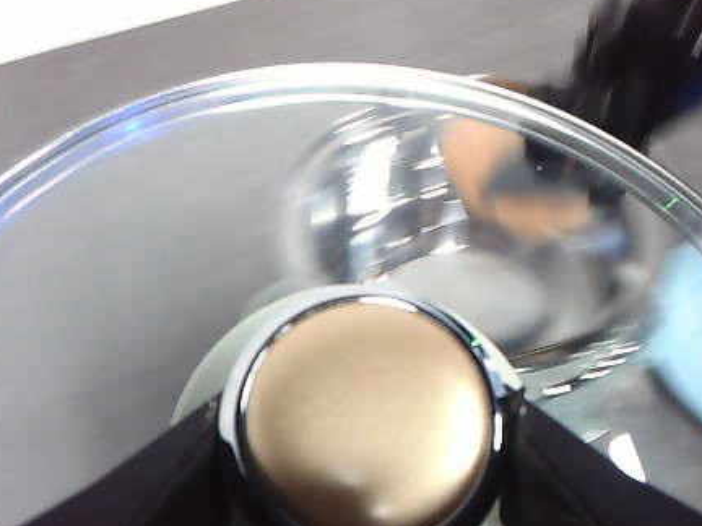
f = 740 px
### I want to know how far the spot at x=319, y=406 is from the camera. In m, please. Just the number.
0.105

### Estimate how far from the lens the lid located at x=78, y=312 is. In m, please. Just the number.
0.581

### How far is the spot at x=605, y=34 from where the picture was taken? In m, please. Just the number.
0.321

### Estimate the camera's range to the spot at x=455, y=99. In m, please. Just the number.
0.205

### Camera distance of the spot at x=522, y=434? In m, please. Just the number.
0.109

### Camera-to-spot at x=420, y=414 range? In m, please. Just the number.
0.104

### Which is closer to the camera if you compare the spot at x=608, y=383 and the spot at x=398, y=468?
spot at x=398, y=468

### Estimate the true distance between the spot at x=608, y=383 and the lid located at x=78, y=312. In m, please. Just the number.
0.396

